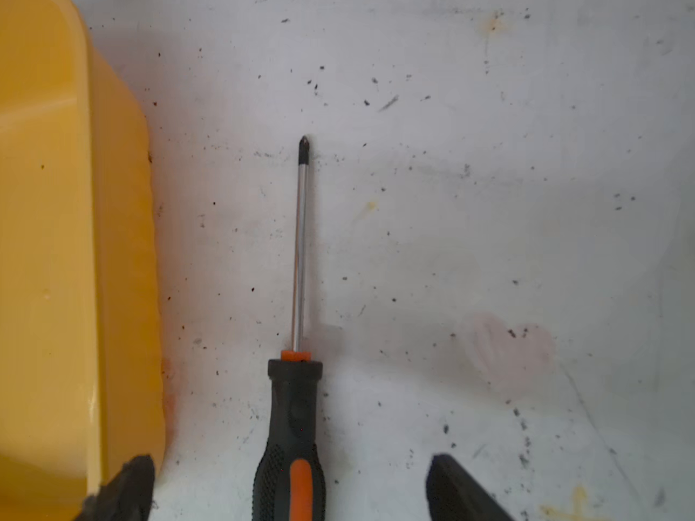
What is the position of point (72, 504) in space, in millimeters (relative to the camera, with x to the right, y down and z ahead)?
(-145, 120, 169)

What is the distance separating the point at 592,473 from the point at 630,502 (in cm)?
1.5

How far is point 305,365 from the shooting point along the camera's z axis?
0.158 m

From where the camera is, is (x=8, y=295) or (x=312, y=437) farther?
(x=8, y=295)

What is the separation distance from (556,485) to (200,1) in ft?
0.956

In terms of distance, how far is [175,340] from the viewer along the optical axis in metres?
0.178

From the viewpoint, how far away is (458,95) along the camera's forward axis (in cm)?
18.9

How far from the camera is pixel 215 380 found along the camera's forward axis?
0.175 meters

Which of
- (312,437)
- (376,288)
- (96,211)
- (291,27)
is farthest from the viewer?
(291,27)

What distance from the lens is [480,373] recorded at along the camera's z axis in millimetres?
172

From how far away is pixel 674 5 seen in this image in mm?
189

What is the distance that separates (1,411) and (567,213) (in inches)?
12.12

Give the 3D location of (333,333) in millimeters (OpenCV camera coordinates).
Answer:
(-8, 33, 176)

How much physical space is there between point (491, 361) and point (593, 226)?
0.232ft

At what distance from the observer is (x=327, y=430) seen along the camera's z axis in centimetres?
17.1

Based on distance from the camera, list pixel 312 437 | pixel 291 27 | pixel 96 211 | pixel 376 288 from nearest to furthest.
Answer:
pixel 96 211
pixel 312 437
pixel 376 288
pixel 291 27

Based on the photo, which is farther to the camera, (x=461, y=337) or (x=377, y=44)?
(x=377, y=44)

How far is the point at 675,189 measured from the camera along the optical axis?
17.8 cm

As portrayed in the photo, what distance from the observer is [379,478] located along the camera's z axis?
0.549 ft

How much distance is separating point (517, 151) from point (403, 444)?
0.137 metres

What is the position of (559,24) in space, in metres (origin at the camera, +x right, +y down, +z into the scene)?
(0.098, -0.105, 0.191)

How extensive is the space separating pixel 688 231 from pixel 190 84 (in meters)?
0.246

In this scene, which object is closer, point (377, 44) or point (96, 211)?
point (96, 211)
